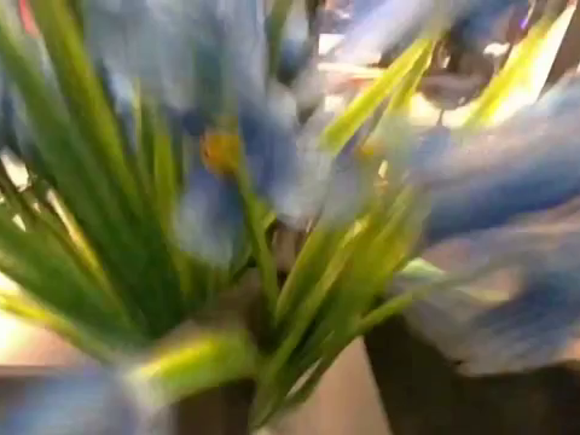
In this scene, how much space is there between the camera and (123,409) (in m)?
0.035

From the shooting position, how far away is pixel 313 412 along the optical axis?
29.2 cm

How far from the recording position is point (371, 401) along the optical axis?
0.303 m

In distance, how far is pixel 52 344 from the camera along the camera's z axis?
1.084 ft
